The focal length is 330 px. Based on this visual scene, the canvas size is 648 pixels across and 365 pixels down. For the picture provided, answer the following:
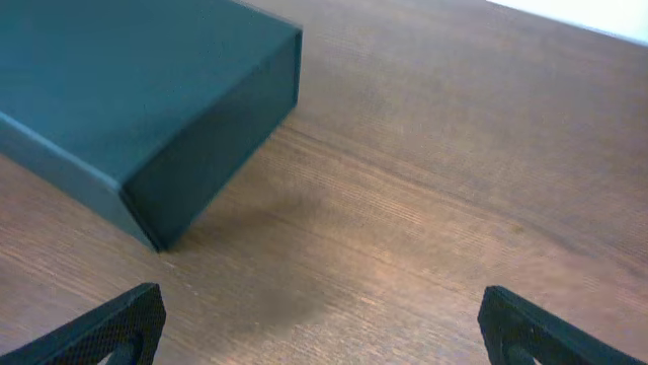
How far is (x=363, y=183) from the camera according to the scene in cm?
28.3

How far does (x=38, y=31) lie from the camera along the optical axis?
22.1cm

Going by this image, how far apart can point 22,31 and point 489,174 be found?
37.9 centimetres

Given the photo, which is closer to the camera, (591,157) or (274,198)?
(274,198)

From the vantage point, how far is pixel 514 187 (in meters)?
0.300

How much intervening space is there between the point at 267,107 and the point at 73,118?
13.1 centimetres

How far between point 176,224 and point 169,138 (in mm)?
70

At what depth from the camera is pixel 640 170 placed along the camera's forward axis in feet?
1.086

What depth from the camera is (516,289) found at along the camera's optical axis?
9.55 inches

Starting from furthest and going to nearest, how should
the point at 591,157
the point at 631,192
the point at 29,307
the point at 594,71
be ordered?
the point at 594,71 > the point at 591,157 > the point at 631,192 > the point at 29,307

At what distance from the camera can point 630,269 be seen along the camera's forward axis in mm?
263

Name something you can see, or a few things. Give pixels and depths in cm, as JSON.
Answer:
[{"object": "container", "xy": [132, 91], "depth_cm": 19.9}]

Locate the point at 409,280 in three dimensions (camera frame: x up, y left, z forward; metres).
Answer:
(-0.072, -0.064, 0.237)

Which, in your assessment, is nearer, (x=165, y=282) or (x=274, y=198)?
(x=165, y=282)

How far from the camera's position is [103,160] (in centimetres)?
16.9

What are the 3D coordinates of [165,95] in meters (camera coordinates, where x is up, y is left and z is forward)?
(0.052, 0.095, 0.201)

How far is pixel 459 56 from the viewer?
41.6 centimetres

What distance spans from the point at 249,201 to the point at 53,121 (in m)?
0.131
